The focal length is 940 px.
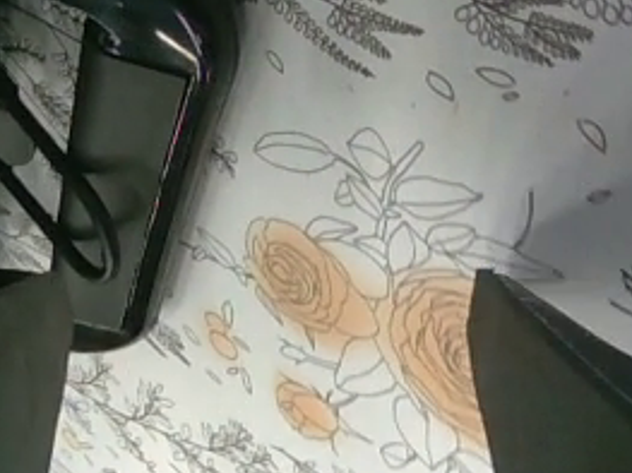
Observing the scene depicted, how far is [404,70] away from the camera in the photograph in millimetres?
146

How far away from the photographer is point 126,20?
0.144 meters

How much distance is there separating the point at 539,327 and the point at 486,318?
0.074 feet

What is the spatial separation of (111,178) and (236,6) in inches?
1.63

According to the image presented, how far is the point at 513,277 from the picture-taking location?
0.506 feet

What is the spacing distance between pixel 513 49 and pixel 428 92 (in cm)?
1.8

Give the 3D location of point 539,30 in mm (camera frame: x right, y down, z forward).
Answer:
(30, -28, 127)

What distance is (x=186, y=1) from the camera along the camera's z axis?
0.461 feet

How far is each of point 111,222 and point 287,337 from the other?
4.8 centimetres

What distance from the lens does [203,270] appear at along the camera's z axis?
0.710 feet

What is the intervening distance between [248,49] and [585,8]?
0.216 ft

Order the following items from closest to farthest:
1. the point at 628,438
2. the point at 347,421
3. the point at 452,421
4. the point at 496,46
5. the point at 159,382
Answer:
1. the point at 628,438
2. the point at 496,46
3. the point at 452,421
4. the point at 347,421
5. the point at 159,382

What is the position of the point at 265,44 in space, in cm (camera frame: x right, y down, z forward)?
(-0.9, -3.4, 16.4)

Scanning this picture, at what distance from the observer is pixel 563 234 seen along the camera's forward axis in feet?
0.468

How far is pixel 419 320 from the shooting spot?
17.5cm

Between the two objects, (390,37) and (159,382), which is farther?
(159,382)

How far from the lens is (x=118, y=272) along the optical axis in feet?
0.639

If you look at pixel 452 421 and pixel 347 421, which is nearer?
pixel 452 421

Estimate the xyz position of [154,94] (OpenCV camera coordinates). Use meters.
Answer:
(-0.027, -0.024, 0.157)

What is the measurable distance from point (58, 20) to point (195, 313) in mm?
76

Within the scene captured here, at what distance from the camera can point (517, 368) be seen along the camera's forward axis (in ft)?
0.399

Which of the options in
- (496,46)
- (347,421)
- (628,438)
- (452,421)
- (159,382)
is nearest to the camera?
(628,438)

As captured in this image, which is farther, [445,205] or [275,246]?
[275,246]
